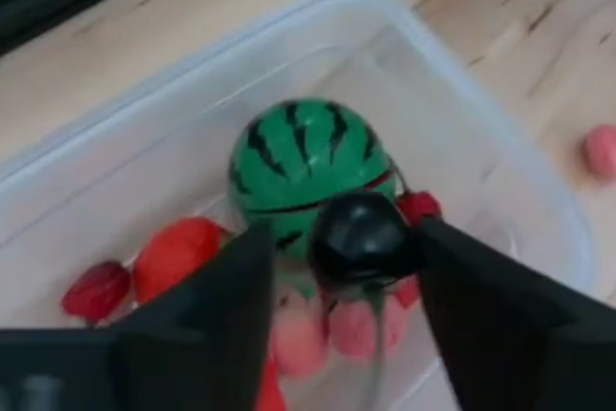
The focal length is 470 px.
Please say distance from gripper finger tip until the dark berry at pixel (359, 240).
The gap is 1.3 cm.

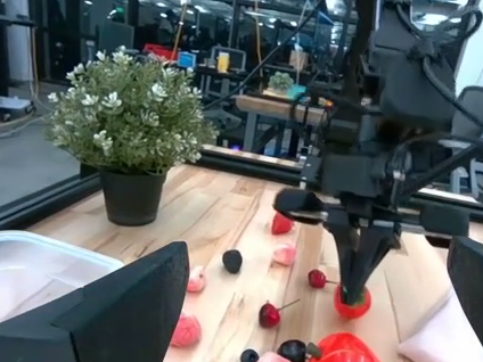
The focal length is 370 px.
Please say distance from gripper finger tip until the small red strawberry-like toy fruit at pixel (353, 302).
The gap is 27.4 cm.

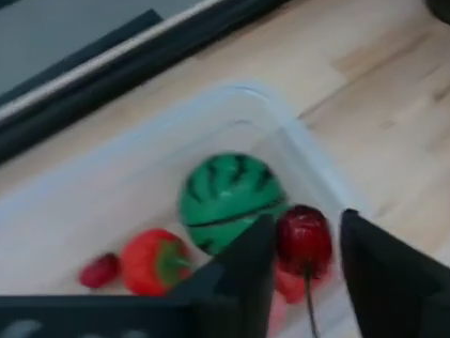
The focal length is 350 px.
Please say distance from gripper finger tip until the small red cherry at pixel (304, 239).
The gap is 0.8 cm.

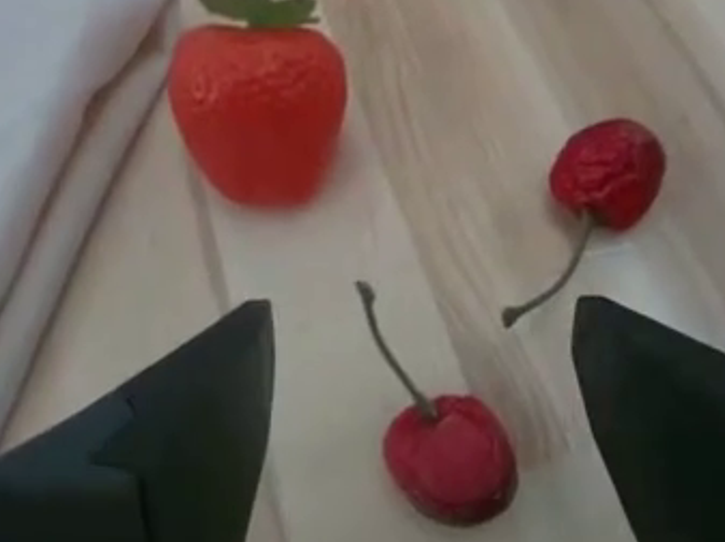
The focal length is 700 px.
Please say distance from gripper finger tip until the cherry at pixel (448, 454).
The gap is 3.0 cm.

